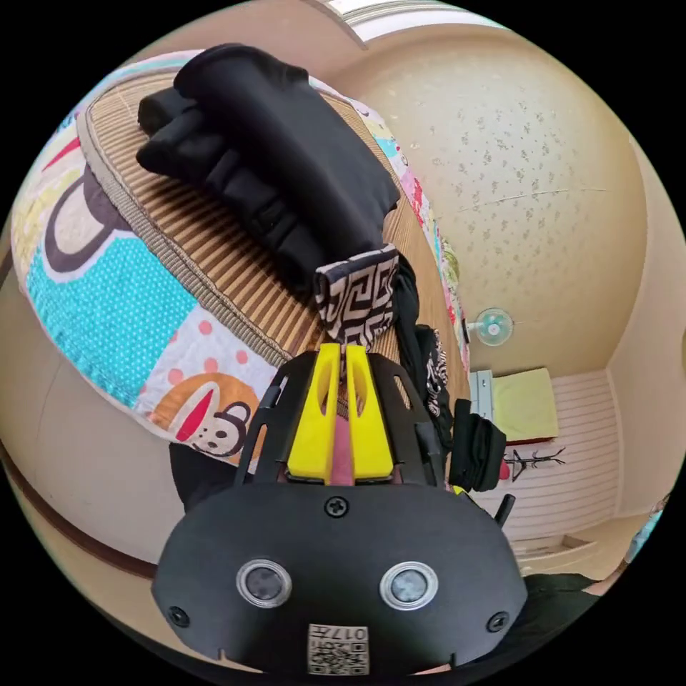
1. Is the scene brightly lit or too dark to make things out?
Brightly lit
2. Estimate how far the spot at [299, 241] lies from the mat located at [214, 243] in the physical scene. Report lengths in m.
0.08 m
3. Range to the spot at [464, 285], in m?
2.14 m
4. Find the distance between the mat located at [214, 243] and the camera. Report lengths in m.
0.14 m
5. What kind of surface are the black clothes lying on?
They are on a brown slatted mat spread over colorful cartoon-print bedding.
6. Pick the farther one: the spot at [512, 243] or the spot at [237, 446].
the spot at [512, 243]
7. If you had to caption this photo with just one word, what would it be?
Laundry
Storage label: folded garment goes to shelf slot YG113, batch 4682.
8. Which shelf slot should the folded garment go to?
The folded garment should go to shelf slot YG113.
